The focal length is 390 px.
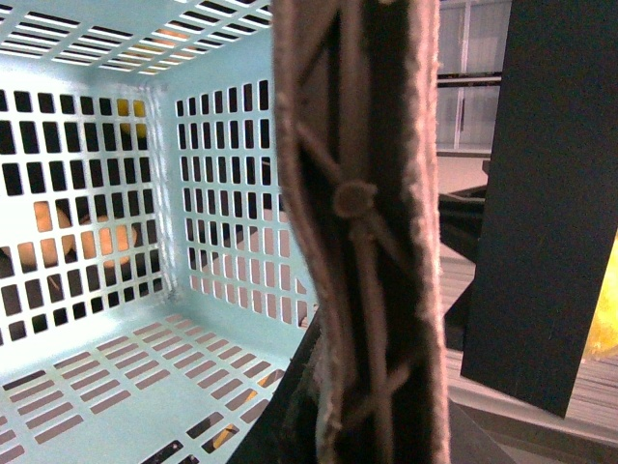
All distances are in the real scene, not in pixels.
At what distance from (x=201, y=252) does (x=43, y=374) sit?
0.507 ft

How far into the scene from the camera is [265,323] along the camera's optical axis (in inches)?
12.37

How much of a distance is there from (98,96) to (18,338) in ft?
0.604

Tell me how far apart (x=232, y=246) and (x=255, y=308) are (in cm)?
5.6

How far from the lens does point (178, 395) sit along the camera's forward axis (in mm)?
262

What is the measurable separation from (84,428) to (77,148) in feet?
0.645

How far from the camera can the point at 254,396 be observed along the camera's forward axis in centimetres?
26.2

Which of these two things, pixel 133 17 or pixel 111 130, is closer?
pixel 133 17

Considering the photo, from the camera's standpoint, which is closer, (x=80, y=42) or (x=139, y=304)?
(x=80, y=42)

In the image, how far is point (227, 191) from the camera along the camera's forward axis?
12.17 inches

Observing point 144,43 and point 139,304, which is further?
point 139,304

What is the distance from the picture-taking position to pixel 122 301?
1.051 ft

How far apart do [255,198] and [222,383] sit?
0.474 feet

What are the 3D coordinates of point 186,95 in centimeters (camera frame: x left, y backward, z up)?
(9.6, -30.3, 11.2)

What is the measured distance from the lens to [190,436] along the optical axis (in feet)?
0.758

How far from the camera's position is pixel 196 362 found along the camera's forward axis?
11.62 inches

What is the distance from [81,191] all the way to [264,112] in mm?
140

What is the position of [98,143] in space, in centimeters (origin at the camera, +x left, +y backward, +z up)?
(15.9, -28.8, 7.0)

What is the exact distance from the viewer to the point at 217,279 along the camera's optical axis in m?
0.338

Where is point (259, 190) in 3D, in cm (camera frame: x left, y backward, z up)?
(3.7, -28.6, 3.4)

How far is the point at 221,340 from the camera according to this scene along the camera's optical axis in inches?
12.83
